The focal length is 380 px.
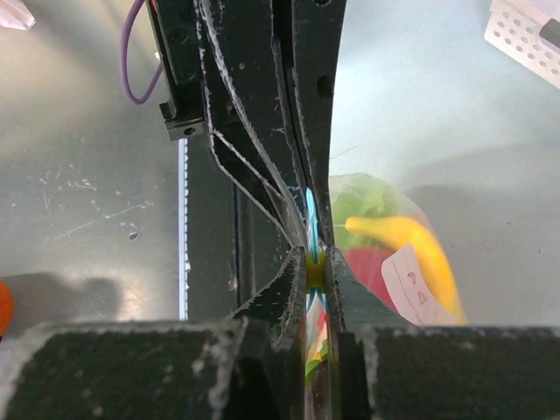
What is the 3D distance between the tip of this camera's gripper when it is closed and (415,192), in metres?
0.28

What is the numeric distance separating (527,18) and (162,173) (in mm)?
422

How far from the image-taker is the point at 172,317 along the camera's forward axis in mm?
430

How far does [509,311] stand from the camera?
345 millimetres

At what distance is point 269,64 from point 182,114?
0.230ft

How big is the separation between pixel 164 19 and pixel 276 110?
0.05m

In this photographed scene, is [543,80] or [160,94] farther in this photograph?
[160,94]

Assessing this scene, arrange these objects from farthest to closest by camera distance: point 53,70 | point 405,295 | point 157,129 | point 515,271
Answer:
point 53,70, point 157,129, point 515,271, point 405,295

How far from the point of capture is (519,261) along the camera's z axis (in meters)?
0.35

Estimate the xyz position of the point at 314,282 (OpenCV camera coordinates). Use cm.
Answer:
(1.2, 2.4, 12.6)

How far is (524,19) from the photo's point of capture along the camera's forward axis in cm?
33.3

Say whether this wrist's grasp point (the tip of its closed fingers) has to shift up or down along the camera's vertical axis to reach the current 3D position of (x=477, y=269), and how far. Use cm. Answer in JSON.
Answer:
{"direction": "down", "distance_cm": 4.2}

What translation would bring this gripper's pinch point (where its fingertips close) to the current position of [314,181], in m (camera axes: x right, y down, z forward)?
(-0.001, -0.029, 0.003)

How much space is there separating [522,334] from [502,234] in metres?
0.39

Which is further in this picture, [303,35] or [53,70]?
[53,70]

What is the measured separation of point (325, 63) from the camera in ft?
0.45

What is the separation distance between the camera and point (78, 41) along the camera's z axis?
55.5 cm

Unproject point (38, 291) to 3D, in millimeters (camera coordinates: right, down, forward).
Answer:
(-286, 98, 478)

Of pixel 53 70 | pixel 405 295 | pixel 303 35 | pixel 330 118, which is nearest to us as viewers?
pixel 303 35

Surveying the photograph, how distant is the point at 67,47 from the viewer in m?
0.56

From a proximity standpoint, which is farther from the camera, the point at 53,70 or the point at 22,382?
the point at 53,70

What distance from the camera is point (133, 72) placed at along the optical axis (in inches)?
20.40

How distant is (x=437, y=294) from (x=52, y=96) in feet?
1.80

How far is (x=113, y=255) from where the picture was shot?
464mm

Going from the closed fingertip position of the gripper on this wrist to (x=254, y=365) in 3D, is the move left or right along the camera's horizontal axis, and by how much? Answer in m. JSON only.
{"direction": "left", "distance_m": 0.018}

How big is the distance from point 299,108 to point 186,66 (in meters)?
0.05

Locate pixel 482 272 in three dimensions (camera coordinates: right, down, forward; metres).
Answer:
(0.204, 0.063, 0.359)
